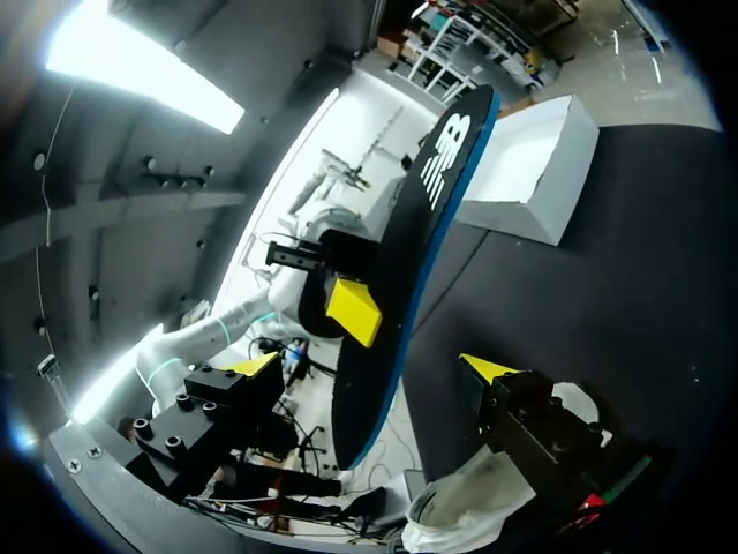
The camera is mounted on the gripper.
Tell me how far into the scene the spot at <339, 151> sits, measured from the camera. 438.6 centimeters
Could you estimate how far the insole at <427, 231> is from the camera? 9.9 centimeters
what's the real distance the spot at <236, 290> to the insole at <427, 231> 566.2 centimeters
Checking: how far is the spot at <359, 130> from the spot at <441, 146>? 496.6 centimeters
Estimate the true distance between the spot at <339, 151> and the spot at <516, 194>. 459.3 centimeters
